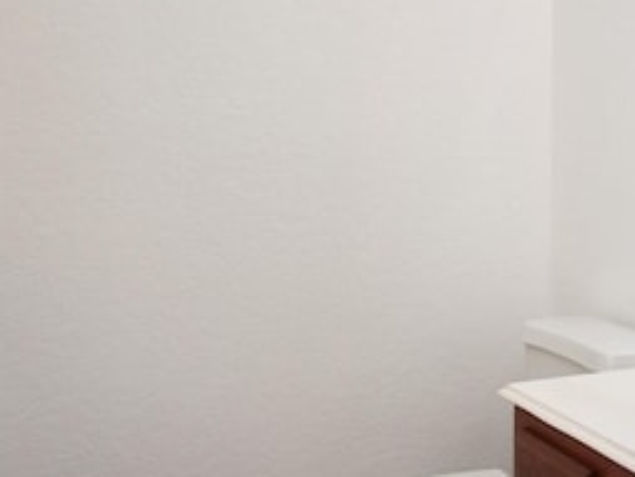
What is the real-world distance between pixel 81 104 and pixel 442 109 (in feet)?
2.63

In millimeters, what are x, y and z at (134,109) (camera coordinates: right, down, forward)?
(-366, -284, 1588)

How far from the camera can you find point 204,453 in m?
1.67

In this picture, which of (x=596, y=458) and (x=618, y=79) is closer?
(x=596, y=458)

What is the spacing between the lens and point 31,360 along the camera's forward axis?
1594 millimetres

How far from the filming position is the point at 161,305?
64.2 inches

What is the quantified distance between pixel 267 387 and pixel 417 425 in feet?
1.28

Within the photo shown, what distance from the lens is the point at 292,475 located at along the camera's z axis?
170 cm

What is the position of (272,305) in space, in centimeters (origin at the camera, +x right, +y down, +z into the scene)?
(-8, 15, 167)

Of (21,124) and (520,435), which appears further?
(21,124)

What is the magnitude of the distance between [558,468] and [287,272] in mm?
932

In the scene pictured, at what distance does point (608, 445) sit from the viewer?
741mm

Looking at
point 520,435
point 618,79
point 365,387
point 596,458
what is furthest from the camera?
point 365,387

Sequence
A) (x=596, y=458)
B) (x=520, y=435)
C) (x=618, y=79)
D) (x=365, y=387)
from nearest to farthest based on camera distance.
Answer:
(x=596, y=458) → (x=520, y=435) → (x=618, y=79) → (x=365, y=387)

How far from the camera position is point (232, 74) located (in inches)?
63.5

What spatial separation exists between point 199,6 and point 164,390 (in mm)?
850

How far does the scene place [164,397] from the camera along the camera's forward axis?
165cm

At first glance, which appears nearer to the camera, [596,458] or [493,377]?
[596,458]

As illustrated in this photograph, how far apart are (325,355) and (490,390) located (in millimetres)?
461

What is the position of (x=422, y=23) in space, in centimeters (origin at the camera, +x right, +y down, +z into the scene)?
(27, -55, 168)

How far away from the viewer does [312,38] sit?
1.63 meters

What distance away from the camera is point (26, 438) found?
1.60 metres

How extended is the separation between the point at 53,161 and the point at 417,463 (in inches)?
42.8
